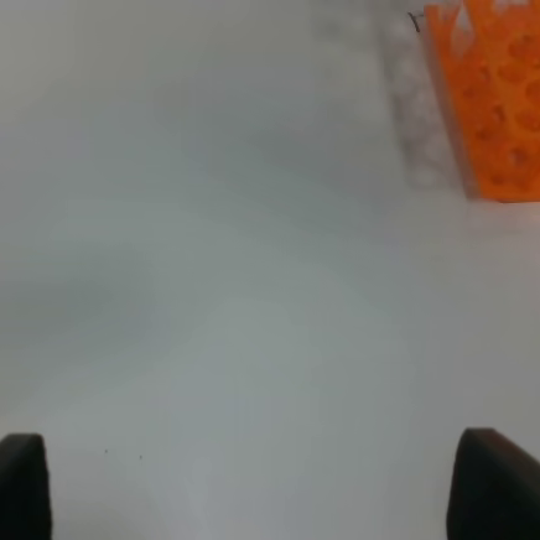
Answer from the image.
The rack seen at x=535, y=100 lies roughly 36.3 centimeters from the fingertips.
